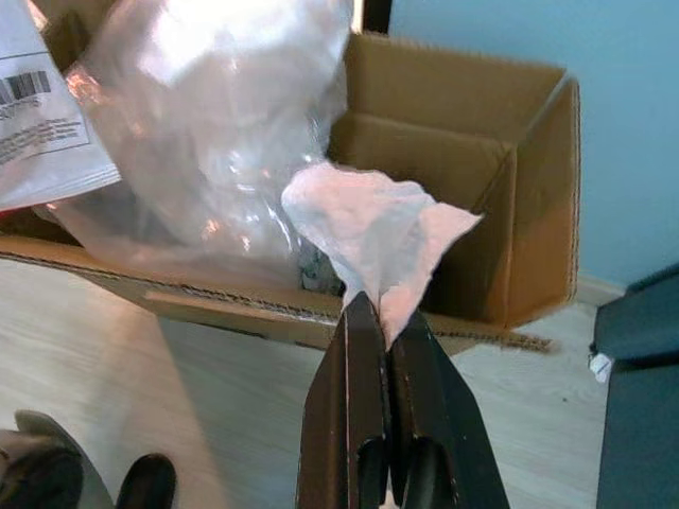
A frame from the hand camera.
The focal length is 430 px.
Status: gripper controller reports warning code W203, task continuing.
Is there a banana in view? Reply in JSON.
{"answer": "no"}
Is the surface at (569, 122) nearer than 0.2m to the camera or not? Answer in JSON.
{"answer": false}
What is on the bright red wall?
The wall is light blue, not red, and nothing is visibly hanging on it.
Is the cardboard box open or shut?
The cardboard box is open.
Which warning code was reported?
Warning code W203
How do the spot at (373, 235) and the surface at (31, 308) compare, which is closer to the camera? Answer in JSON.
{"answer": "spot at (373, 235)"}
